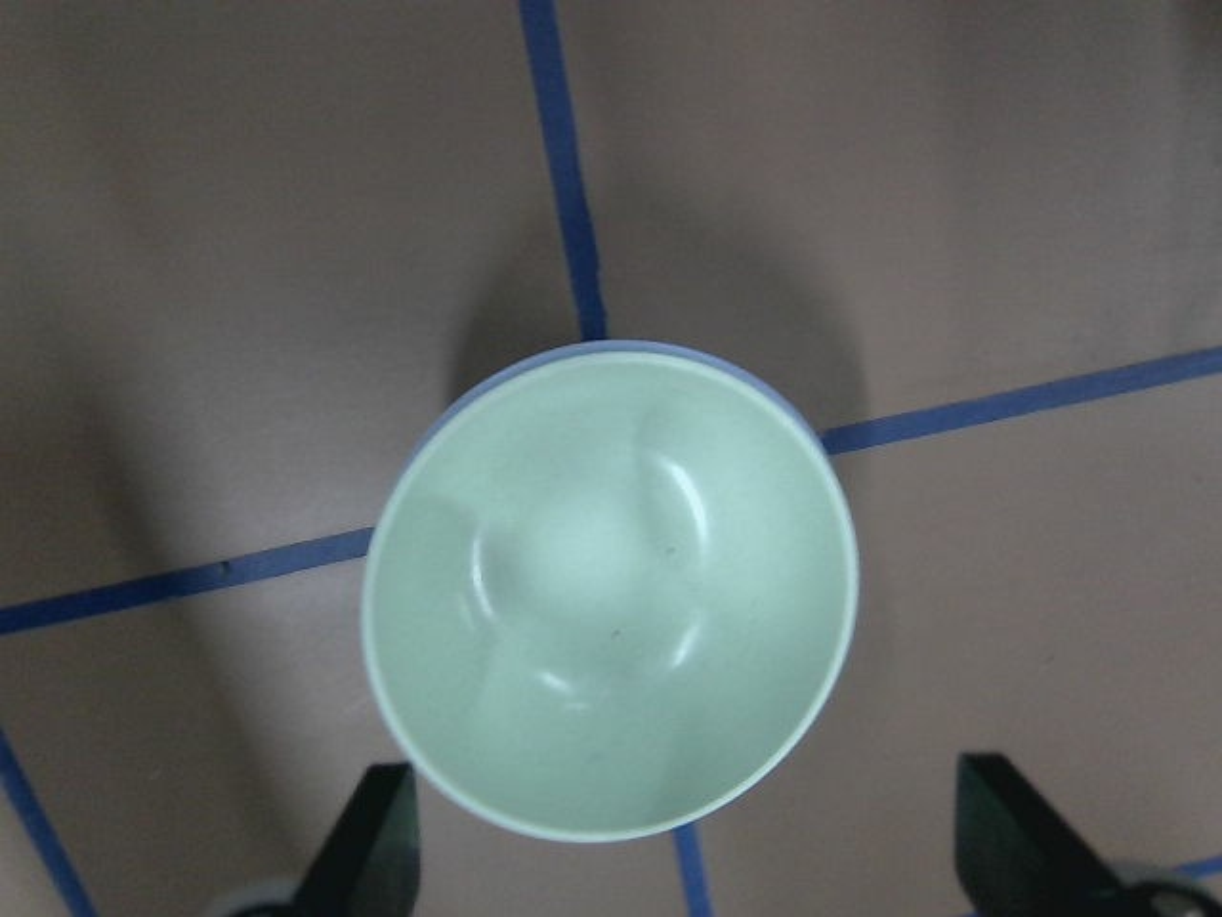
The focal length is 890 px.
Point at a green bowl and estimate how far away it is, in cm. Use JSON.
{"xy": [608, 606], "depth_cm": 30.7}
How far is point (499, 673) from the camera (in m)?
0.288
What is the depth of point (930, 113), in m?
0.274
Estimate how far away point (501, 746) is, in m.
0.265
